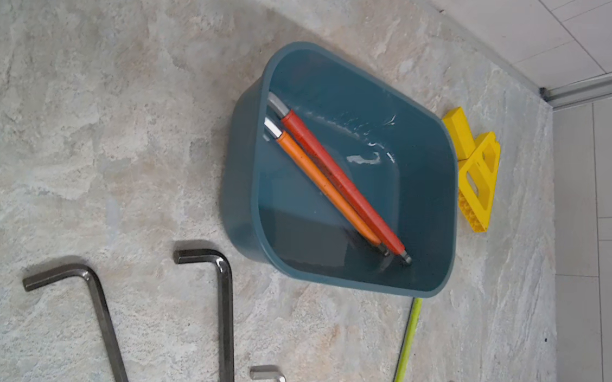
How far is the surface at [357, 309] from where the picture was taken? 37.7 cm
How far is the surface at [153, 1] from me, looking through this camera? 26.0 cm
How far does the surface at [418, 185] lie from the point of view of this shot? 41.4 cm
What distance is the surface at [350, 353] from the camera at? 36.6 cm
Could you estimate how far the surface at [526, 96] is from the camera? 70.8 cm
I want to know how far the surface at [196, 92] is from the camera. 27.7 cm
